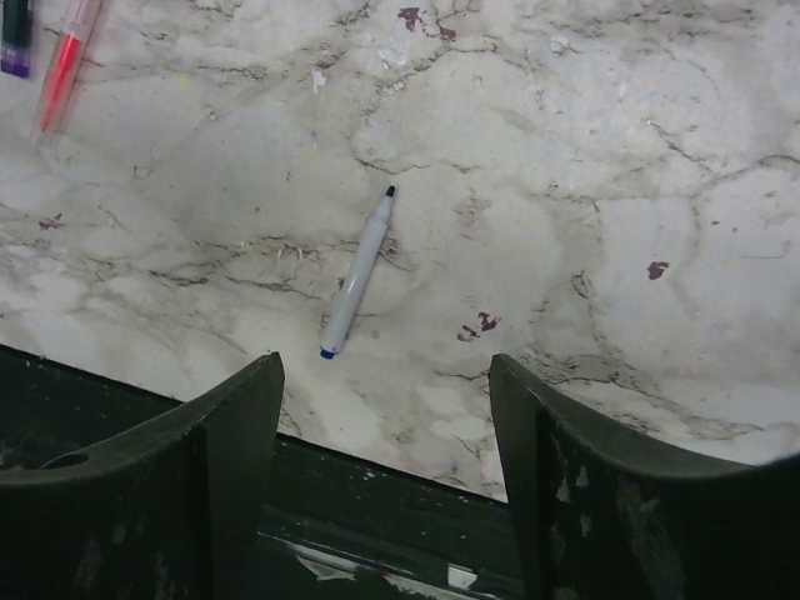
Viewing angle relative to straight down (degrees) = 17
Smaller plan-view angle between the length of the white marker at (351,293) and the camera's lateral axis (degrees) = 67
